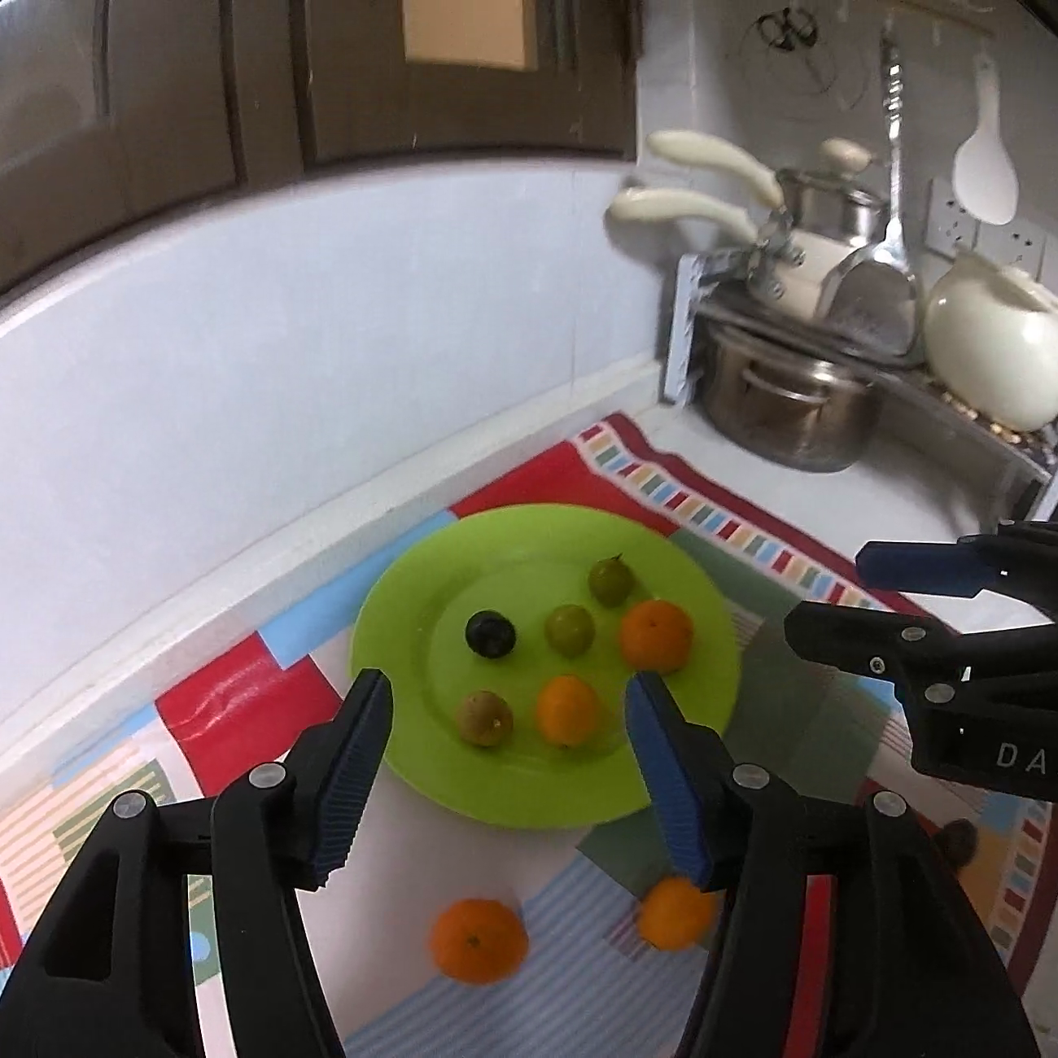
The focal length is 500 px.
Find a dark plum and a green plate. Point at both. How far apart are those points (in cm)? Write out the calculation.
Dark plum: at (490, 634), depth ≈ 26.5 cm
Green plate: at (433, 570), depth ≈ 31.5 cm
Offset across the image ≈ 5.0 cm
Depth offset = 31.5 - 26.5 = 5.0 cm
Straight-line distance = √(offset across the image² + depth offset²) = √(5.0² + 5.0²) = 7.1 cm
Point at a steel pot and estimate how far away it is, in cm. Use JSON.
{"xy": [791, 407], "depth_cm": 37.1}
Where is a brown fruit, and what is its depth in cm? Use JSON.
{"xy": [485, 719], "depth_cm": 22.8}
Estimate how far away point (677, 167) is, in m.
0.372
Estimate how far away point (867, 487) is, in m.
0.394
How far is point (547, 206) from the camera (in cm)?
28.9
